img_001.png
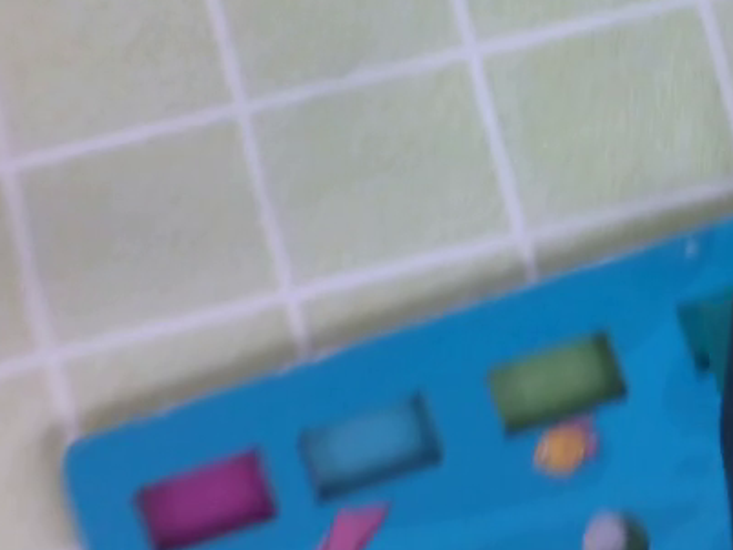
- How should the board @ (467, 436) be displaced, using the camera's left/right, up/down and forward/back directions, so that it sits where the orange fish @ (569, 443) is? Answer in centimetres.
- Right: 2.0 centimeters, then down: 0.2 centimeters, then forward: 0.0 centimeters
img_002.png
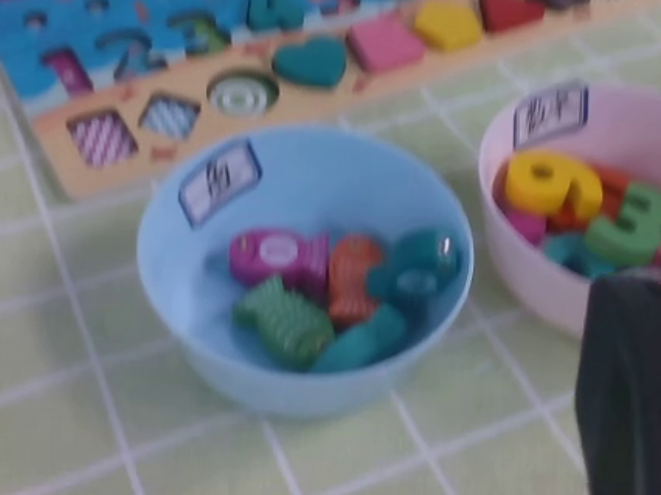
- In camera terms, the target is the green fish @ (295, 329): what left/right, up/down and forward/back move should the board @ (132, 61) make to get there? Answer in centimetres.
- Right: 8.2 centimeters, then down: 10.9 centimeters, then back: 12.1 centimeters
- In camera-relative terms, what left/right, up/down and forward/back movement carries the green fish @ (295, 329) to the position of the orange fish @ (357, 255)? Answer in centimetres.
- Right: 2.4 centimeters, then up: 2.4 centimeters, then forward: 2.6 centimeters
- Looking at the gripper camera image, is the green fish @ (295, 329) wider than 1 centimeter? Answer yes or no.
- Yes
